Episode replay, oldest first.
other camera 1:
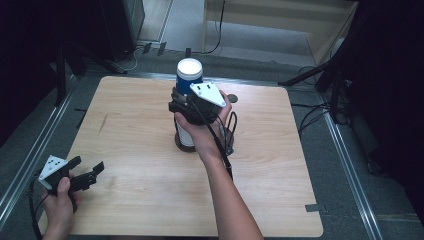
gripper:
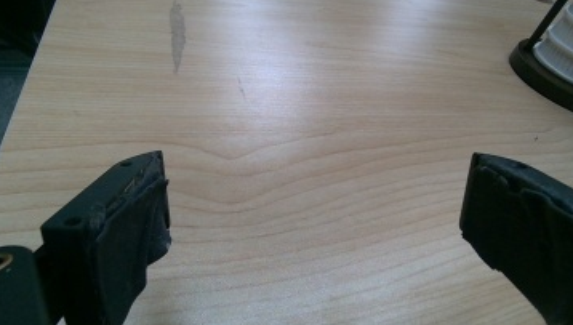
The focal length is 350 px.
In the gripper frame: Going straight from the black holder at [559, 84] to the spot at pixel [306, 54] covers 0.192 m.
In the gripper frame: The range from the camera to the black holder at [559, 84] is 0.261 m.
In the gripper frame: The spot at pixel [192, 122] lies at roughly 0.169 m from the camera.
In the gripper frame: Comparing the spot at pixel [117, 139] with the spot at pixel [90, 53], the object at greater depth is the spot at pixel [90, 53].
